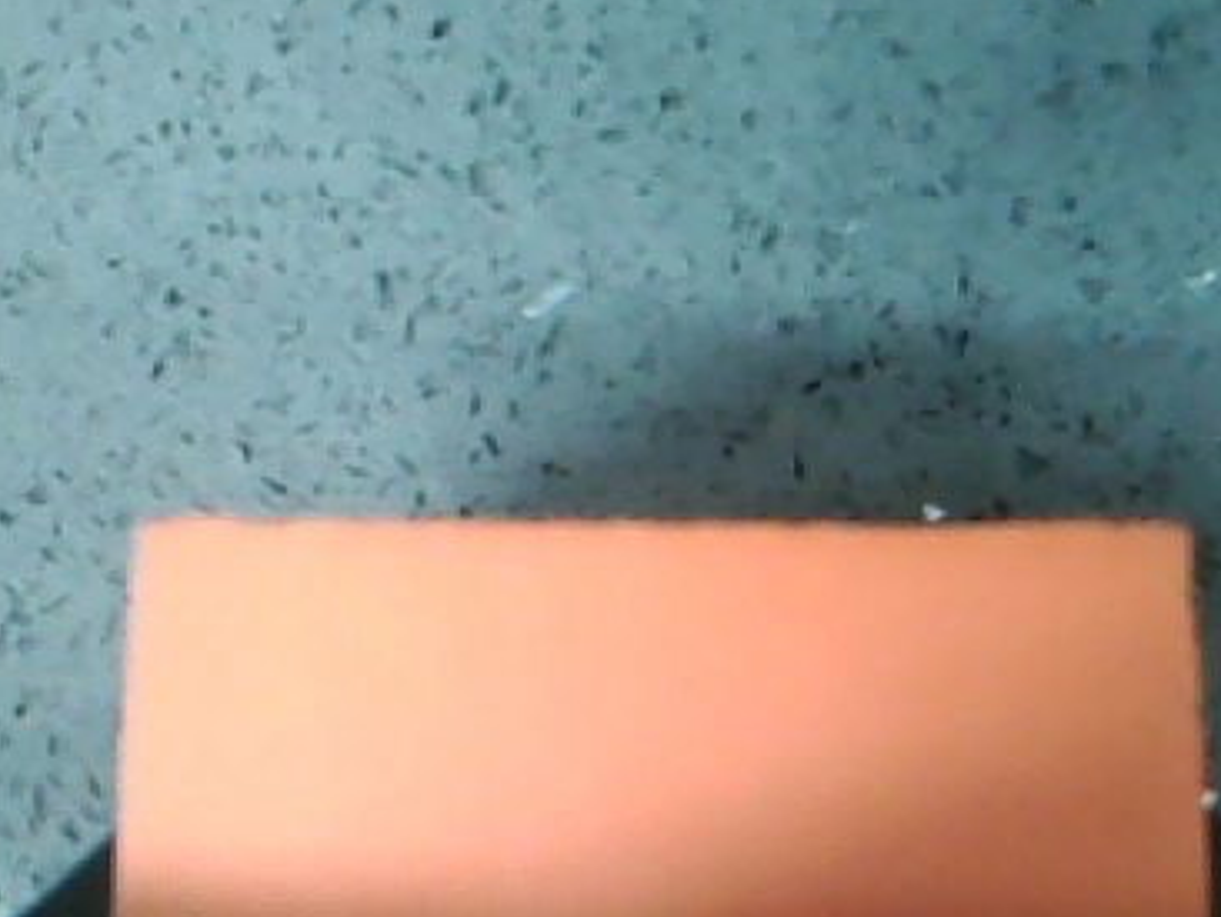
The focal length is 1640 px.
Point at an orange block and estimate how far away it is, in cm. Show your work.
Pixel: (618, 895)
Endpoints: (118, 891), (1205, 891)
Span in the image = 1205 - 118 = 1087 px
Actual span ≈ 5.6 cm
Depth = focal length × actual span / span in the image = 1640 × 5.6 / 1087 = 8.4 cm
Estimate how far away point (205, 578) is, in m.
0.089
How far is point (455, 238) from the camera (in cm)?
17.8
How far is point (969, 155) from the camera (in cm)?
17.6
